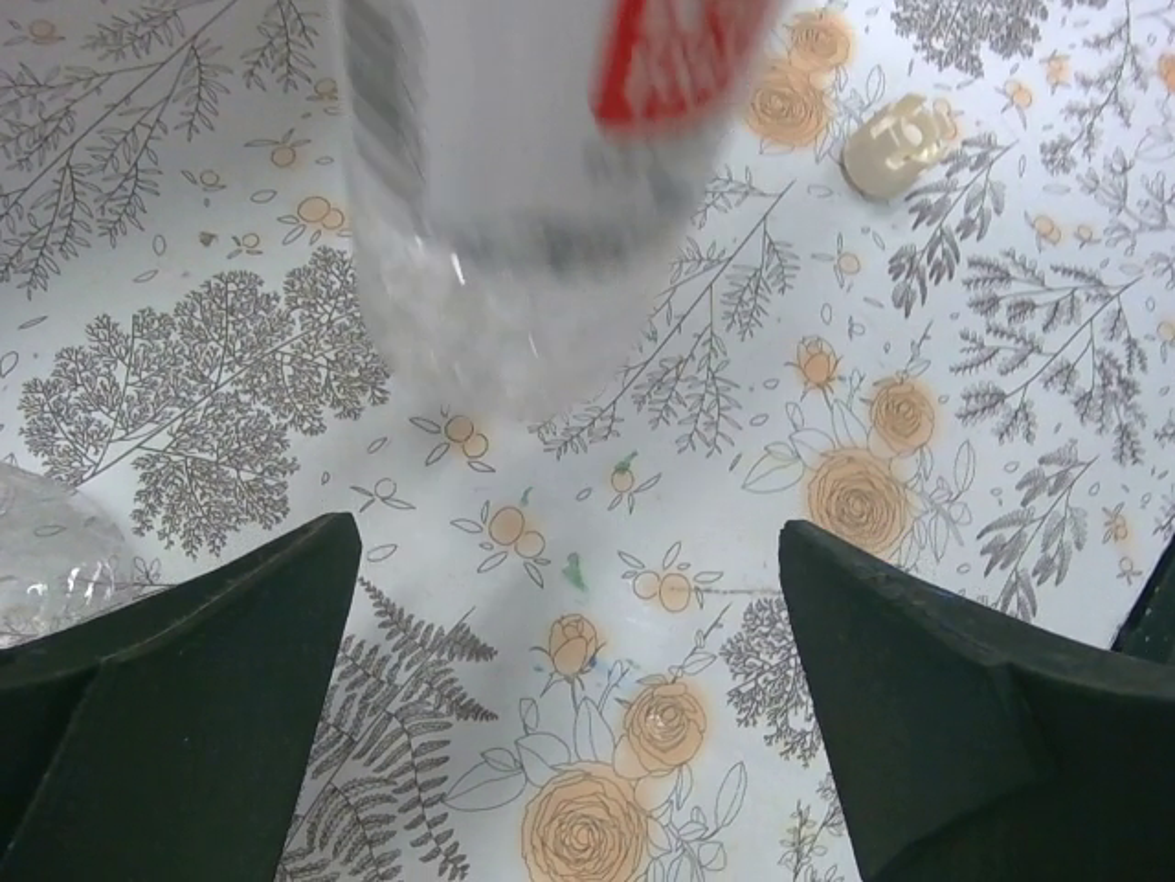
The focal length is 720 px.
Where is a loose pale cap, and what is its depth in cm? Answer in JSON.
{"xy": [904, 144], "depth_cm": 28.0}
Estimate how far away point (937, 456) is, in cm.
27.3
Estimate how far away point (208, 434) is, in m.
0.231
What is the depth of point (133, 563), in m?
0.218
